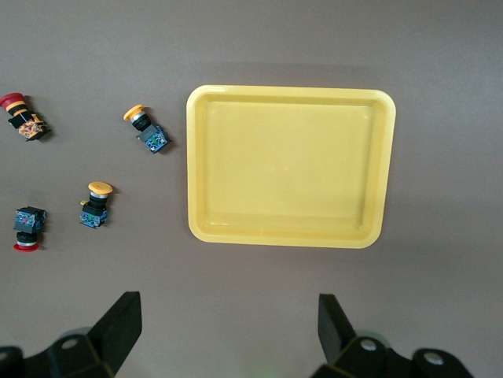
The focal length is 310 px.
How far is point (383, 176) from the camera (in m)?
0.500
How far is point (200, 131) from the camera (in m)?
0.516
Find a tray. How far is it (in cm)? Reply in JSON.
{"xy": [288, 163], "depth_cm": 52.7}
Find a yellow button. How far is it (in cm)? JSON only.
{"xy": [100, 188], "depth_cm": 52.7}
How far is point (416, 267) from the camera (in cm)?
55.8
